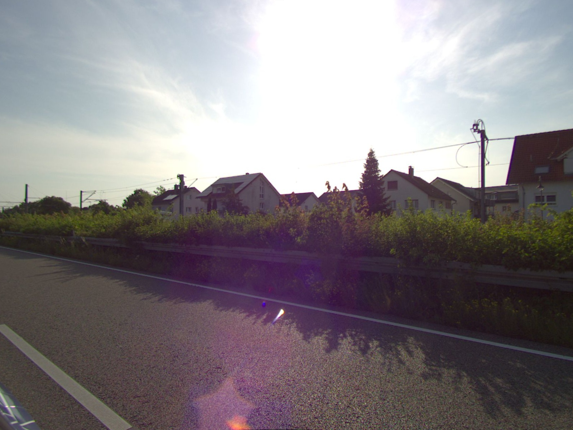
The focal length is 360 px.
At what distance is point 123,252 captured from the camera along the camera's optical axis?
13.4m

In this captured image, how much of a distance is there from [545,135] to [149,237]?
41.5 metres

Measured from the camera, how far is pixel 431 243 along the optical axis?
5.90 metres

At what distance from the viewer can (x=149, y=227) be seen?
12.7 meters

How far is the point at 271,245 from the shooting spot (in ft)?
25.7

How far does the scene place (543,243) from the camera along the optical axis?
4.91 m

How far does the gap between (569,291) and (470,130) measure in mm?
18514

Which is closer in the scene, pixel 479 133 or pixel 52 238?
pixel 52 238

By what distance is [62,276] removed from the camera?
9.59 m

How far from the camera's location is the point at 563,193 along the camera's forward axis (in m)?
32.5

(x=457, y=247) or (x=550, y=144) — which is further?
(x=550, y=144)

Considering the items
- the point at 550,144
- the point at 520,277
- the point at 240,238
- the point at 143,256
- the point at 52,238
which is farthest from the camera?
the point at 550,144

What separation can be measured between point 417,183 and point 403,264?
4990 cm

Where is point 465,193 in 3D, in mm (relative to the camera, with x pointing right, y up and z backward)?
(32154, 3775, -64763)

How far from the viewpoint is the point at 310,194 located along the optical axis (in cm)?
7686

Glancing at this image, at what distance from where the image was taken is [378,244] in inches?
256

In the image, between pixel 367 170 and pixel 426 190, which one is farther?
pixel 426 190

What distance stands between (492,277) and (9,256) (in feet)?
61.2

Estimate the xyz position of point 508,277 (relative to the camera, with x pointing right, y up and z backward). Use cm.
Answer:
(313, -85, -508)

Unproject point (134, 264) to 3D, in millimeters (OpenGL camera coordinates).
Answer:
(-4786, -1507, -11223)

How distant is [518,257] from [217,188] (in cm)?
6210

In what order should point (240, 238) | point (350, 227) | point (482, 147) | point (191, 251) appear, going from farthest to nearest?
point (482, 147) > point (191, 251) > point (240, 238) > point (350, 227)

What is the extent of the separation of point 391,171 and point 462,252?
48631 mm
